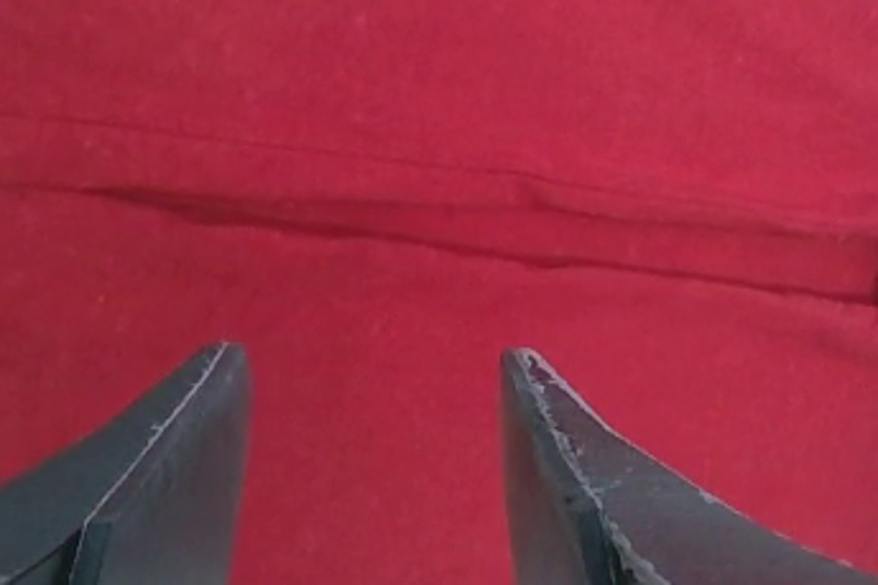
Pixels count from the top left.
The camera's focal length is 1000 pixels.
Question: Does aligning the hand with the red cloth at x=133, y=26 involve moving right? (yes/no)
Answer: no

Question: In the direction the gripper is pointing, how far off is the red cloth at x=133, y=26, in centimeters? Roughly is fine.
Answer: 12 centimeters

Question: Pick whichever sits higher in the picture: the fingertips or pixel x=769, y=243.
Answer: pixel x=769, y=243

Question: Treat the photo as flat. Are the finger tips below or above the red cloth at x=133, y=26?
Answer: below

